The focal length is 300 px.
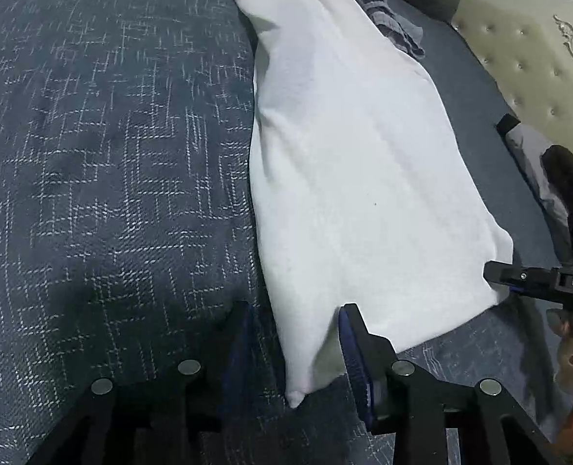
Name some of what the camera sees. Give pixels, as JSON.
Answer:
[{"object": "cream tufted headboard", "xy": [552, 60]}]

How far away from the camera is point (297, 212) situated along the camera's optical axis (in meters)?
0.144

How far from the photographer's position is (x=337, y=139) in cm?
17.1

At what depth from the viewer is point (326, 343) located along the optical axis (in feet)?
0.416

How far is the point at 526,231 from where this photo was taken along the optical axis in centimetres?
37.9

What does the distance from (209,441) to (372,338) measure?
0.077 meters

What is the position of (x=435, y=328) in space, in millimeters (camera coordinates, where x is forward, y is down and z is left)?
(164, 60, -92)

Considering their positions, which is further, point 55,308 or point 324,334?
point 324,334

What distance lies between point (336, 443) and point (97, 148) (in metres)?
0.179

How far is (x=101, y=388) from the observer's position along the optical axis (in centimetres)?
6.3

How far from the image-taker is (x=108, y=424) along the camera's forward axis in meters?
0.051

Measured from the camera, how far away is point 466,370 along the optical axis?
189 millimetres

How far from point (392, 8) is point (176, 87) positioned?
703 millimetres

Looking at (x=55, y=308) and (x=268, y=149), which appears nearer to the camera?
(x=55, y=308)

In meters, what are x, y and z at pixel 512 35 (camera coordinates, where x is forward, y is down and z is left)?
(0.650, -0.692, -0.778)

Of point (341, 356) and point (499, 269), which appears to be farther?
point (499, 269)

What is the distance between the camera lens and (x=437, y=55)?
20.55 inches

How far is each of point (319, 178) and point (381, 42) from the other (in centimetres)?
20.6
